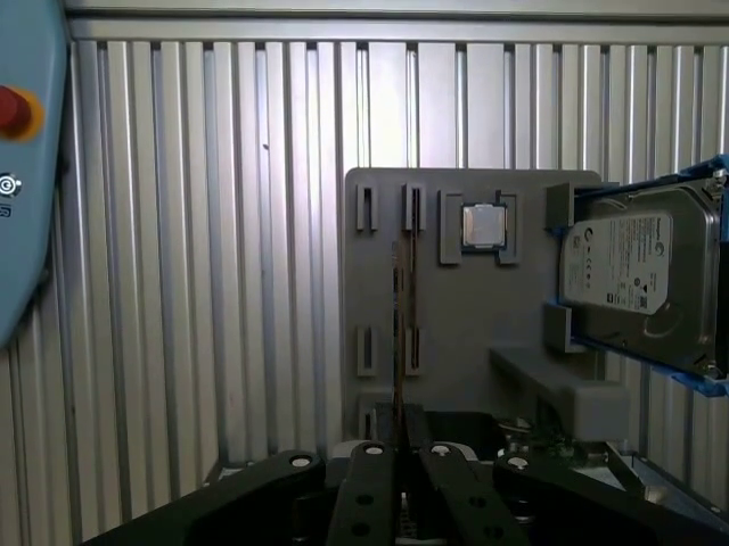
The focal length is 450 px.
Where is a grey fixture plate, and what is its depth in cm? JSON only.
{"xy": [456, 330], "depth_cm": 35.8}
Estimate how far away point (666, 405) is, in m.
0.381
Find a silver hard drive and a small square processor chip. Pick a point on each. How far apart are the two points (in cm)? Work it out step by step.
Silver hard drive: pixel (638, 279), depth ≈ 26.4 cm
Small square processor chip: pixel (481, 225), depth ≈ 34.2 cm
Difference across the image ≈ 8.4 cm
Depth difference = 34.2 − 26.4 = 7.8 cm
Straight-line distance = √(difference across the image² + depth difference²) = √(8.4² + 7.8²) = 11.5 cm
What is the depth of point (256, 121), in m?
0.351
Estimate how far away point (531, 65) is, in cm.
36.0
